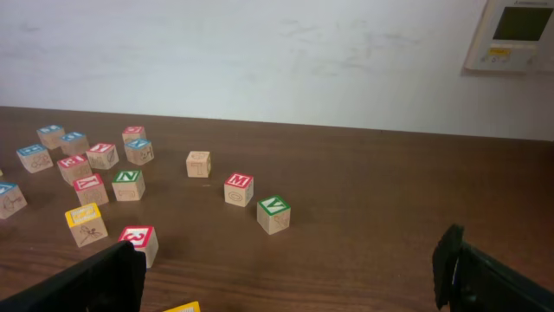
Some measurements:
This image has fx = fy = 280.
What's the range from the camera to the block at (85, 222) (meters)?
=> 0.299
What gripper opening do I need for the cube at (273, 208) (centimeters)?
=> 4.3
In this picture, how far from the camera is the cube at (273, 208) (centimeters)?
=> 33.0
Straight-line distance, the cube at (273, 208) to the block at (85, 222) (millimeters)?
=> 205
